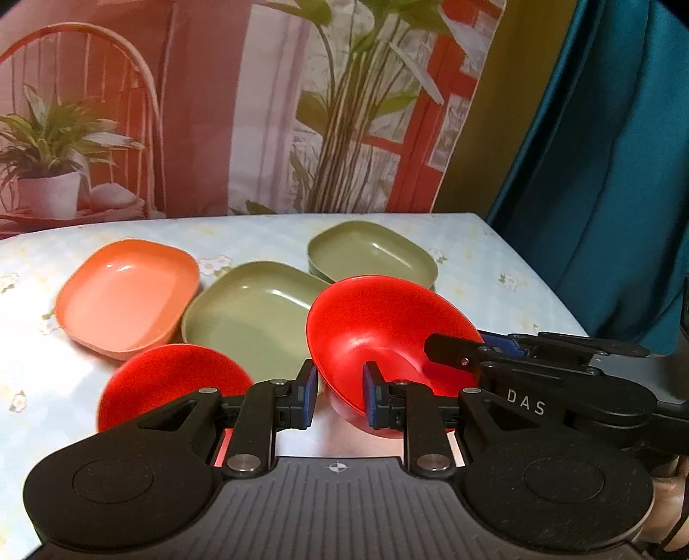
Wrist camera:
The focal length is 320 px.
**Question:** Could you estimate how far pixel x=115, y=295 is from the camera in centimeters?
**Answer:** approx. 28.4 cm

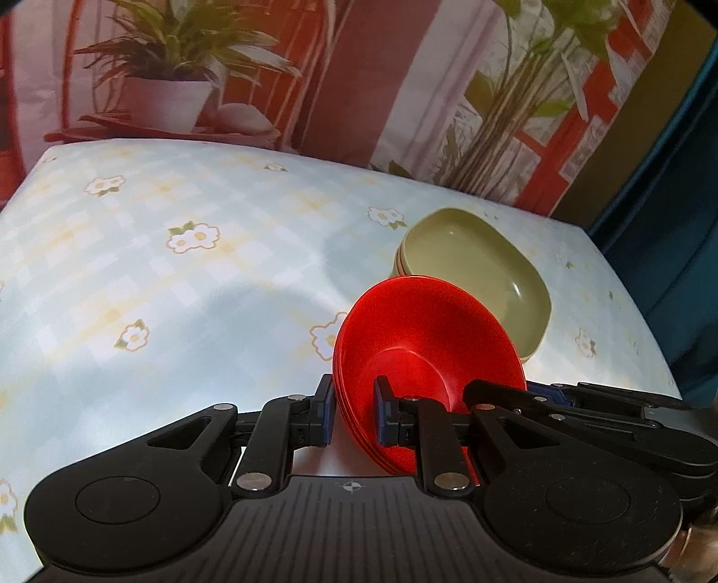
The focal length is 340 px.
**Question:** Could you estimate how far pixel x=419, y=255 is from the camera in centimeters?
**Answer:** approx. 30.4 cm

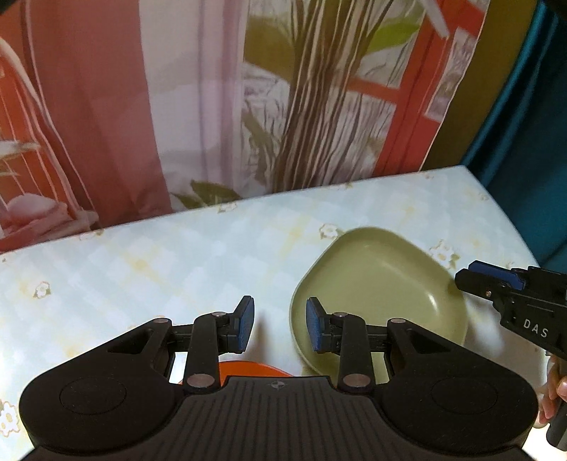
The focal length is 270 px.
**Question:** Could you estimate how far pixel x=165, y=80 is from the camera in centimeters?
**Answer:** approx. 19.9 cm

